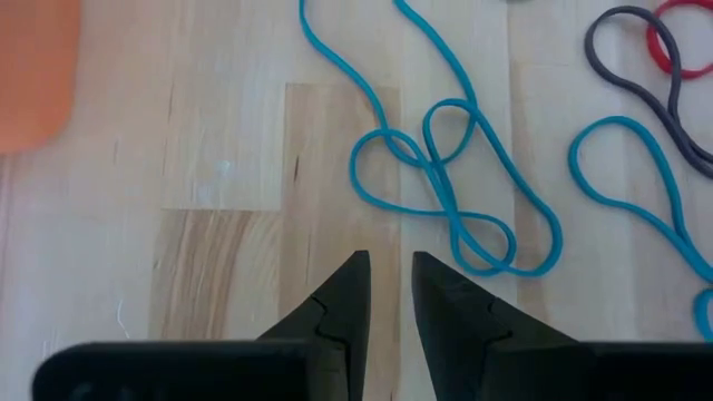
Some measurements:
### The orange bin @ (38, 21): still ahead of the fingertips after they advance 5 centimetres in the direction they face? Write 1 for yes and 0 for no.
0

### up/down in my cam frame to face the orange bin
up

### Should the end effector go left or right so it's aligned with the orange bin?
left

